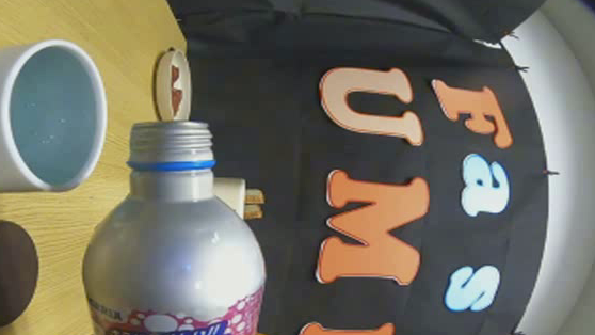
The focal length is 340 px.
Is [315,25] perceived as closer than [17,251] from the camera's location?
No

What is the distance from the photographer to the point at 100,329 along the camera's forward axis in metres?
0.09

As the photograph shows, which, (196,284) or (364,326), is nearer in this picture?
(196,284)

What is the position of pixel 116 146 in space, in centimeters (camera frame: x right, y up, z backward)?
(-25.5, 4.0, -44.5)

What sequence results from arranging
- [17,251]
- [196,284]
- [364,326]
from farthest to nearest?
1. [364,326]
2. [17,251]
3. [196,284]

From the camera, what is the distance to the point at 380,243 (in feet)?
3.06

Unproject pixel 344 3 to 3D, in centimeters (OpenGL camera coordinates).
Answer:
(23.5, 66.9, -110.7)

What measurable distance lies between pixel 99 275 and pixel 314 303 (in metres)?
0.84

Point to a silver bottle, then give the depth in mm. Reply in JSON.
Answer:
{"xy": [173, 268], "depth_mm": 93}

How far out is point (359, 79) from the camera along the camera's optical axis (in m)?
1.07

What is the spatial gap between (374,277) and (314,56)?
2.561ft

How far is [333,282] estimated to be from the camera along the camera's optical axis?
2.858 ft

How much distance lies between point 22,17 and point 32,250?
232 millimetres

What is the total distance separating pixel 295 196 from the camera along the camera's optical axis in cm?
93.3

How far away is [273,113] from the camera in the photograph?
1.00 metres

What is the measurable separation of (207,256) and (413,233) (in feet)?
3.15

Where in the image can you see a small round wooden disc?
(173,84)

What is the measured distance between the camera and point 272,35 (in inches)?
42.92

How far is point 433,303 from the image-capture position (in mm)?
896
